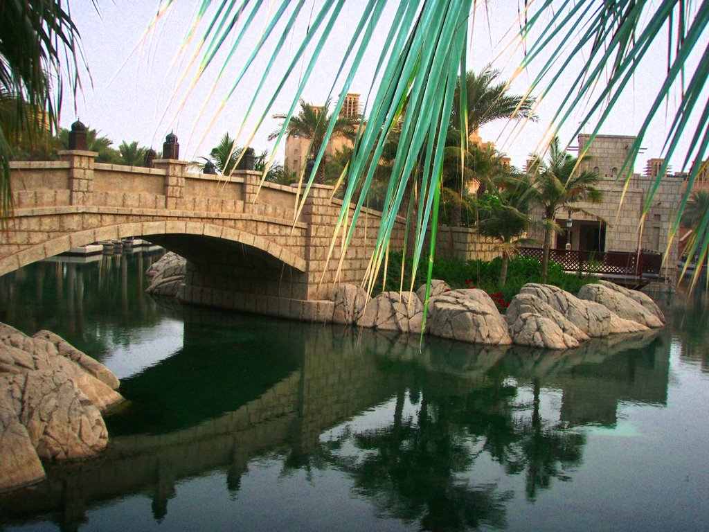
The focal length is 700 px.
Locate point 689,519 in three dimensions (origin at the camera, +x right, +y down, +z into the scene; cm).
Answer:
(361, 274, 750)

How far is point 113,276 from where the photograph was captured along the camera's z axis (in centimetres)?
2770

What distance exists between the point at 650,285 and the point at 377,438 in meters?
21.2

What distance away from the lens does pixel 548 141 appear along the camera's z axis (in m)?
1.20

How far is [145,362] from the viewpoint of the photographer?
13.8 m

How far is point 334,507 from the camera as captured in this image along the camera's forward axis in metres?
7.52

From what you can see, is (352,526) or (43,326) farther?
(43,326)

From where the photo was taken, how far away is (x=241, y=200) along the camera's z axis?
16.6 meters

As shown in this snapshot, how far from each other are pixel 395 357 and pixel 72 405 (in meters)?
7.92

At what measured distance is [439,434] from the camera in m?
10.0

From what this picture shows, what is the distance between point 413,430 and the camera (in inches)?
400

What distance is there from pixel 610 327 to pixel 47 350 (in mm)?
13505

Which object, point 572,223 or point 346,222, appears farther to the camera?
point 572,223

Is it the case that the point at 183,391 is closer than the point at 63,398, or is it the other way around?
the point at 63,398

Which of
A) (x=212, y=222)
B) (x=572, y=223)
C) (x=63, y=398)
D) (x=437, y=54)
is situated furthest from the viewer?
(x=572, y=223)

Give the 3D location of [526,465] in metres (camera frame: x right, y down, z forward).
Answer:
(2.21, 2.56, 8.95)

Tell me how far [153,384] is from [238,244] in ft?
19.0

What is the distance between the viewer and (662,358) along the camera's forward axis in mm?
15453

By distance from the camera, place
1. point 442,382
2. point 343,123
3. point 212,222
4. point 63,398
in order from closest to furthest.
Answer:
point 63,398, point 442,382, point 212,222, point 343,123

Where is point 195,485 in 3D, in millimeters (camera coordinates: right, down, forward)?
(-1854, 2556, 8117)

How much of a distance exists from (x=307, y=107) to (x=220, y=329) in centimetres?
974

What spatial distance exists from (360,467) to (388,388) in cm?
399

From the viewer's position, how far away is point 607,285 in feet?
66.0
